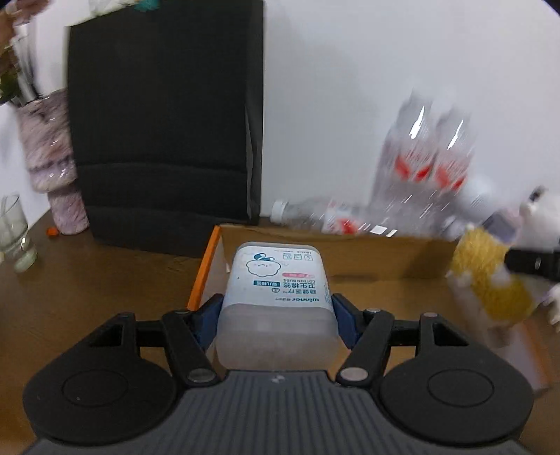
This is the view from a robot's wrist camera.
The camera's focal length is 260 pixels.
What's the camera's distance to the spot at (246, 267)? 14.2 centimeters
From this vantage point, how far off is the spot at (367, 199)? 40.3 centimeters
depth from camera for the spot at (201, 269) 21.9 centimeters
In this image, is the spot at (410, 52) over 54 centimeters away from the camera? nope
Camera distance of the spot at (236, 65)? 19.6 centimeters
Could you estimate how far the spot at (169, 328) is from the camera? 8.4 centimeters
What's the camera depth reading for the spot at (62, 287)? 25.8 centimeters
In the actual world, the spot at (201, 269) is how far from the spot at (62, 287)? 23.3 centimeters
